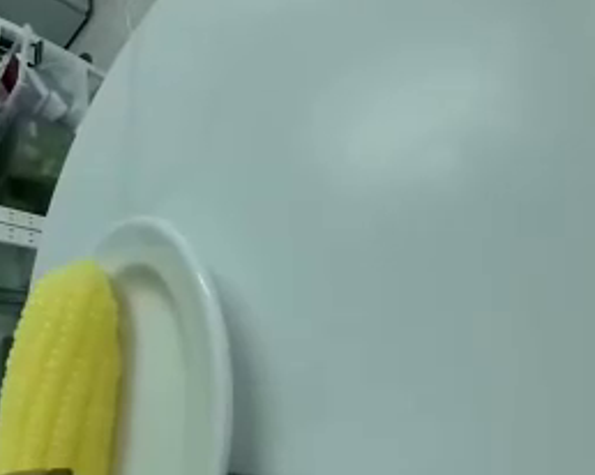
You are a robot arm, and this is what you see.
Q1. Please give distance of the surface at 330,393 from the surface at 139,114. (in mm)
A1. 145 mm.

Q2. Would you say the surface at 411,317 lies more than 160 mm from where the camera is? True or false?
A2. False.

Q3. Which of the two, the surface at 116,40 or the surface at 330,393, is further from the camera?
A3. The surface at 116,40.

